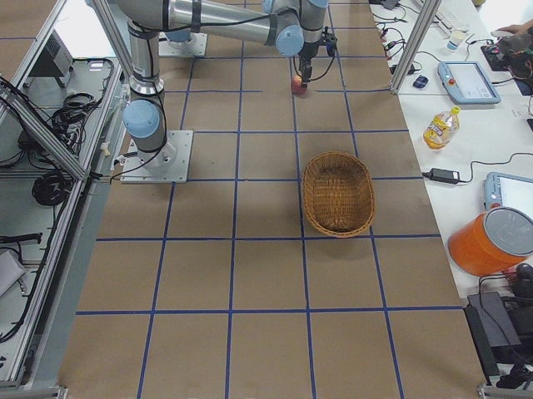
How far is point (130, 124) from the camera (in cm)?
102.0
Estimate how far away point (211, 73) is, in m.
1.488
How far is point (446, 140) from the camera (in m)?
1.319
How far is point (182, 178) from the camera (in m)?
1.179
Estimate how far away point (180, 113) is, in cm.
135.0
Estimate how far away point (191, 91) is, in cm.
140.9
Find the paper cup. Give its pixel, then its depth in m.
(453, 43), 1.647 m
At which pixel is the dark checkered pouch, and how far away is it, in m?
(420, 81), 1.520 m
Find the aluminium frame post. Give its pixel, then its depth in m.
(427, 16), 1.101 m
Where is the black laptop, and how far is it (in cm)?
(493, 331), 90.6 cm
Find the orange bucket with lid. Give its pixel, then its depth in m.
(499, 240), 0.916 m
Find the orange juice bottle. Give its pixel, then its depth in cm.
(442, 129), 126.2 cm
